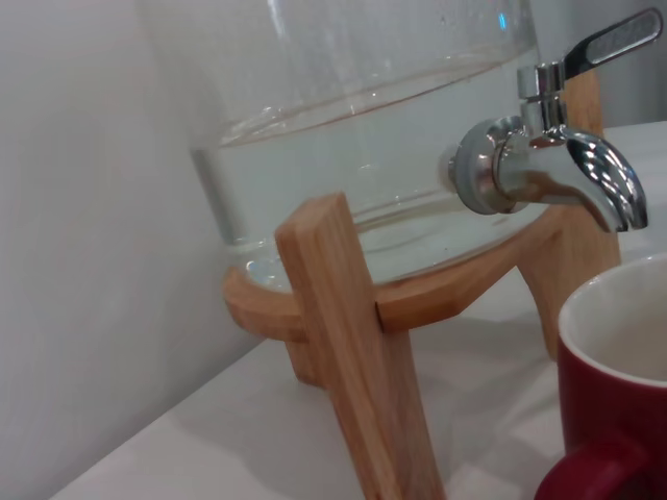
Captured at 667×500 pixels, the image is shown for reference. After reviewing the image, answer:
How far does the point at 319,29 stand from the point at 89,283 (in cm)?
22.9

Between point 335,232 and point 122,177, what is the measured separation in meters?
0.230

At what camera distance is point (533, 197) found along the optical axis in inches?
7.98

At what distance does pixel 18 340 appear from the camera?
13.48 inches

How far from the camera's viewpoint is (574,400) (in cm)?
18.3

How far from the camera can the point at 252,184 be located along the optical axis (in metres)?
0.228

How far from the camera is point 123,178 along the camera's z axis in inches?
15.02

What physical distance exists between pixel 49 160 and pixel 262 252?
0.171 meters

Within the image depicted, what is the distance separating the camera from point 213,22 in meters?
0.230

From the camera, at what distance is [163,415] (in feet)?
1.307

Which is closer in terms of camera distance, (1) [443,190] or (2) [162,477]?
(1) [443,190]

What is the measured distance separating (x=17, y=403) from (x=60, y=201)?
112 mm

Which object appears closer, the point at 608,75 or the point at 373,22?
the point at 373,22

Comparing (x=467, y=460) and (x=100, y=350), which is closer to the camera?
(x=467, y=460)

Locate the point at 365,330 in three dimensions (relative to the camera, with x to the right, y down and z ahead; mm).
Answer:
(12, 25, 202)

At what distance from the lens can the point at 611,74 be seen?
0.902 meters

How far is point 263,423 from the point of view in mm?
357

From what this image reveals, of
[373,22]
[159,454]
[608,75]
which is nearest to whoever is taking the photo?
[373,22]

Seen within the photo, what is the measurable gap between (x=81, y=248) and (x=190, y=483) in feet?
0.476

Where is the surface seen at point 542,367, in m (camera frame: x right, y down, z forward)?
(0.111, 0.059, 0.328)

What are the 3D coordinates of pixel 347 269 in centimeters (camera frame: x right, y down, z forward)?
(0.6, 0.5, 19.6)

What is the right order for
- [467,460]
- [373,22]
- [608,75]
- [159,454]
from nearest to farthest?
[373,22] < [467,460] < [159,454] < [608,75]

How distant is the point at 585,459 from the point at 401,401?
69mm
